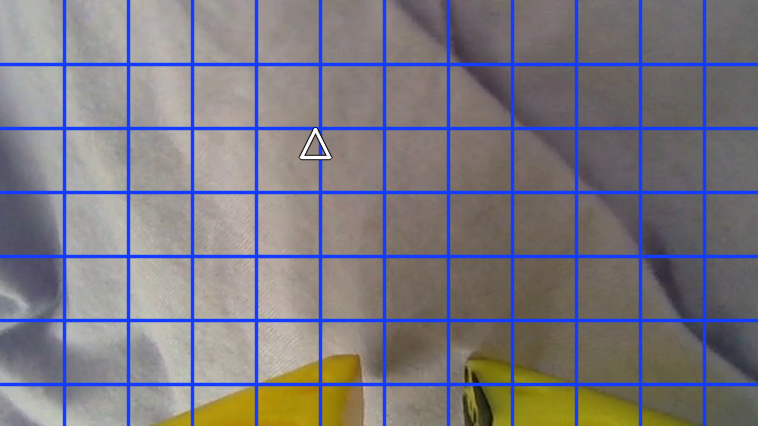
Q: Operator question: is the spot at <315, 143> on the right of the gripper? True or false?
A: false
